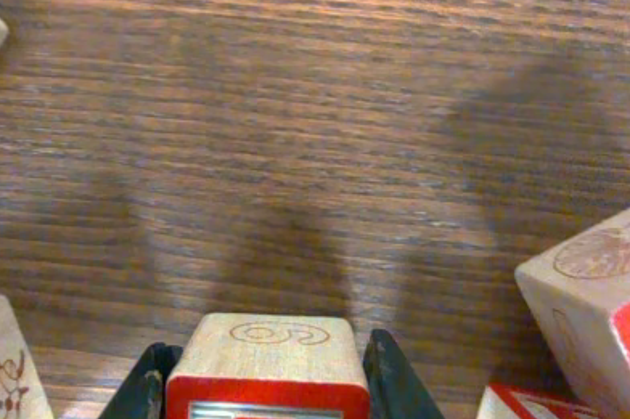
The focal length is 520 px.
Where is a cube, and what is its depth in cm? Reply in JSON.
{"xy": [269, 408], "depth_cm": 7.6}
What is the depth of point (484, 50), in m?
0.102
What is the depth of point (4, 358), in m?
0.101
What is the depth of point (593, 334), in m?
0.079
